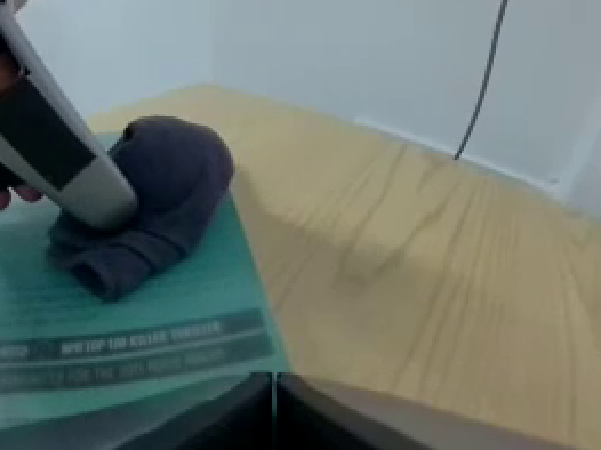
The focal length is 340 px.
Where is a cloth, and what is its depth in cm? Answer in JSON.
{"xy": [149, 195], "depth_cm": 15.1}
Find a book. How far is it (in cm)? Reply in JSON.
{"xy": [76, 309], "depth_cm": 12.9}
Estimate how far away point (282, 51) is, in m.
0.59
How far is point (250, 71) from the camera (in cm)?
65.4
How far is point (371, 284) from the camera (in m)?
0.20
